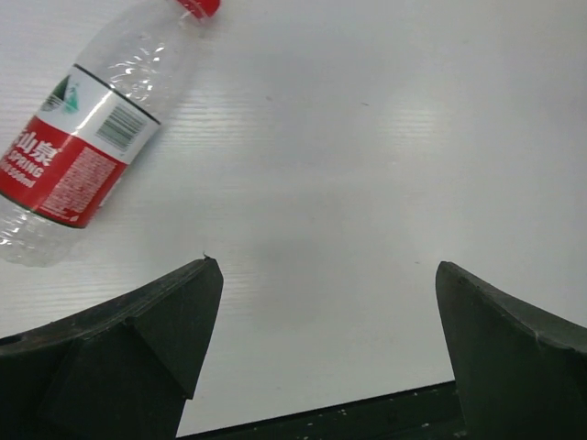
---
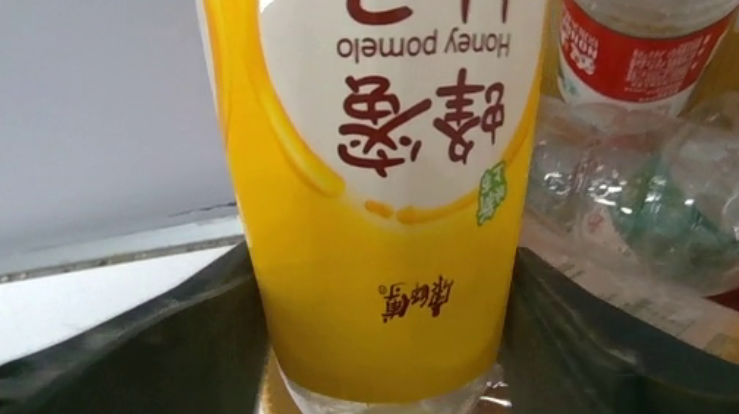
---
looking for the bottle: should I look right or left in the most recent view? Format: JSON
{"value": "right"}
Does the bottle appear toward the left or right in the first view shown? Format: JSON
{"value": "left"}
